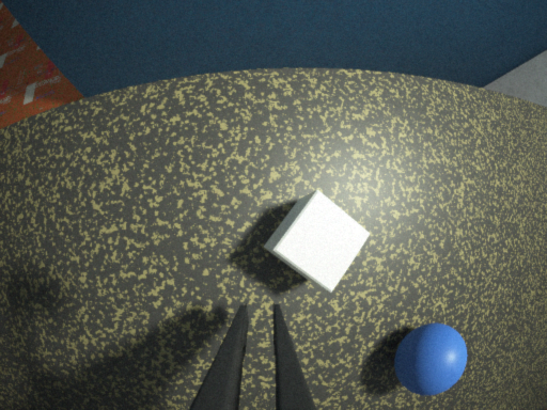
Q: Using depth, how far is the block located at 317,240 from the spot at 208,211, in centimetres?
A: 8.4 centimeters.
Q: I want to know how far the spot at 199,345 is from the camera. Use centimetres.
A: 18.1 centimeters.
Q: So how far is the spot at 337,333 from the ball located at 431,359, in centimetres?
A: 8.2 centimeters.
Q: Nearer to camera: the spot at 184,36, or the block located at 317,240?
A: The block located at 317,240.
Q: What distance is the spot at 186,364 from the camera at, in centimetres?
A: 17.7 centimeters.
Q: Please tell me the depth of the ball located at 431,359 as seen from the camera. Use centimetres.
A: 15.4 centimeters.
